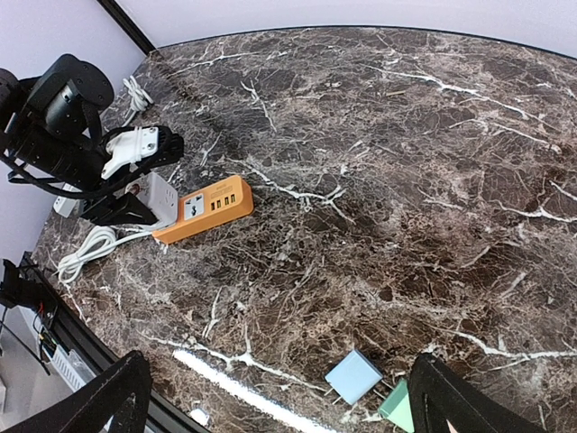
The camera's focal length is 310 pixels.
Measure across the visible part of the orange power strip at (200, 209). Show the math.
Real size ≈ 5.6 cm
Edges: (194, 192), (207, 228)
Size in pixels = sqrt((207 - 194)^2 + (228 - 192)^2) = 38 px
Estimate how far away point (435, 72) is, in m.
0.403
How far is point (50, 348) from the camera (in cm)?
47.2
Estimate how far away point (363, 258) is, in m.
0.341
